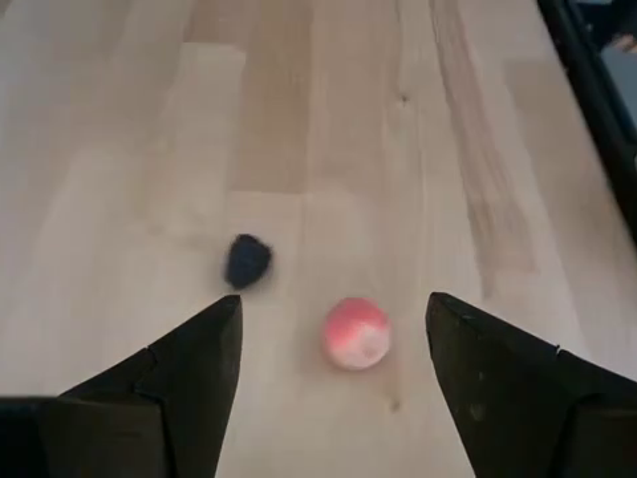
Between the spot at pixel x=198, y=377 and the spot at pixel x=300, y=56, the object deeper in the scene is the spot at pixel x=300, y=56.
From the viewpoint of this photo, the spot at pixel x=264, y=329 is 20 centimetres away.
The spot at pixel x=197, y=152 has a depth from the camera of 25 centimetres.
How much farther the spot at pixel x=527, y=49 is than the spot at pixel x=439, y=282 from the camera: 11 centimetres.
